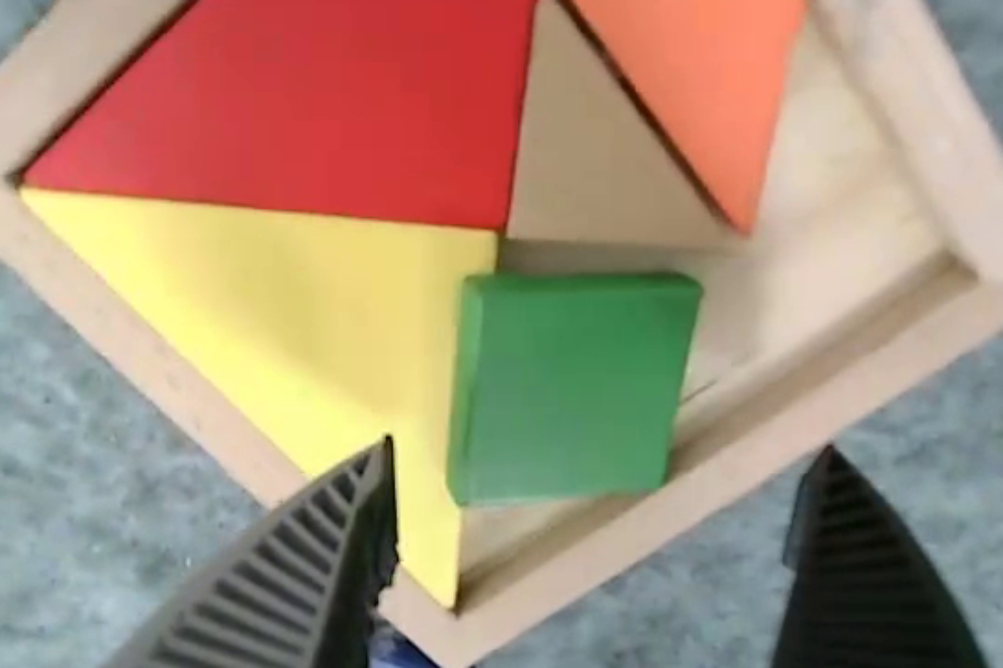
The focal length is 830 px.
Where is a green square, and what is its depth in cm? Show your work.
Position in the image: (572, 384)
Opposite edges: (456, 389), (680, 389)
Size in pixels = 680 - 456 = 224 px
True size ≈ 3.5 cm
Distance = focal length · true size / size in pixels = 830 · 3.5 / 224 = 13.0 cm
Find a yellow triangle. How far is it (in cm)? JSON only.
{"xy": [270, 311], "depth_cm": 12.8}
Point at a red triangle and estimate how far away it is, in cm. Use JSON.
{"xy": [344, 65], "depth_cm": 11.4}
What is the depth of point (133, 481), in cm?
14.8
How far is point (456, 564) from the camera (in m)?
0.147
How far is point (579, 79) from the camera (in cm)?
11.5
